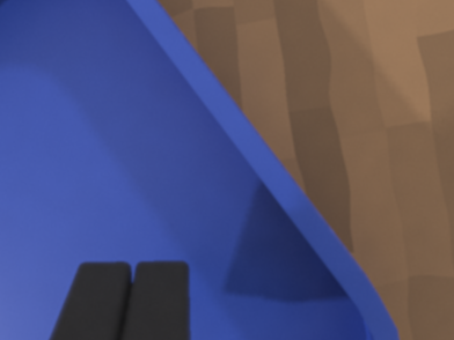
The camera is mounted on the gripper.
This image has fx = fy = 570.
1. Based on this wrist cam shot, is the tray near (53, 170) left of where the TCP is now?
yes
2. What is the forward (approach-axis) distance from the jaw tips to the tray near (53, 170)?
1.3 inches
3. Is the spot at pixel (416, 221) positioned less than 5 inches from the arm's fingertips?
yes
